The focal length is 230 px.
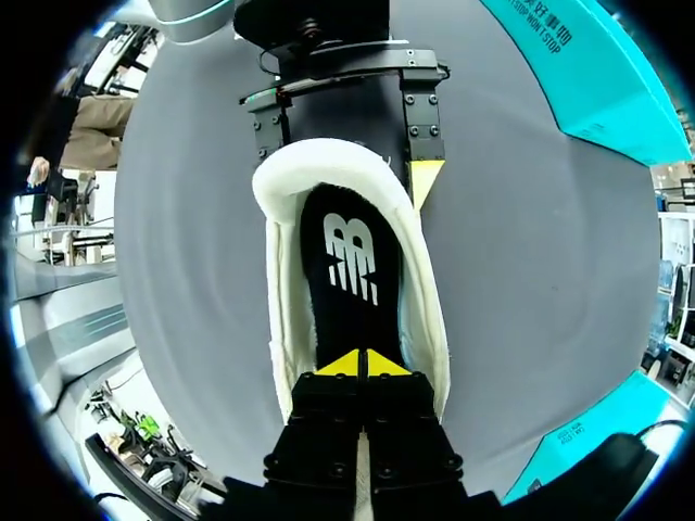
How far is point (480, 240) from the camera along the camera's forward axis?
16.6 centimetres

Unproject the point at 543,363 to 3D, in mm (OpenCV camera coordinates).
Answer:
(192, 103, 173)

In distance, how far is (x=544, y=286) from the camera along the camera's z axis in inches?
6.46

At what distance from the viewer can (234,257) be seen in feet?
0.607

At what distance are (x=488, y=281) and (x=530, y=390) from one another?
0.152 meters

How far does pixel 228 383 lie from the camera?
207 mm

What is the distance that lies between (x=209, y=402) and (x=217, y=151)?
12.31 inches

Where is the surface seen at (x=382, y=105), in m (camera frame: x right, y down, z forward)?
(0.015, -0.136, 0.158)

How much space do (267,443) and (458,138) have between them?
40.6 cm

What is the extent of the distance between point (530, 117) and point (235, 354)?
388 mm

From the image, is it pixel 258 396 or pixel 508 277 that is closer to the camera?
pixel 508 277

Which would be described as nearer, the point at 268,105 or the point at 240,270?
the point at 268,105

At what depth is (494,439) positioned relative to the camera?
0.189 m

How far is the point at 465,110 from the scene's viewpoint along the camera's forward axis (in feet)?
0.497

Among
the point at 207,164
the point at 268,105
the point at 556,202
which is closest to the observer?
the point at 268,105

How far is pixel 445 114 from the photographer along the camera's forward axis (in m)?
0.154

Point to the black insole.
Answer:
(350,272)

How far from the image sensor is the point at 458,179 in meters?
0.161
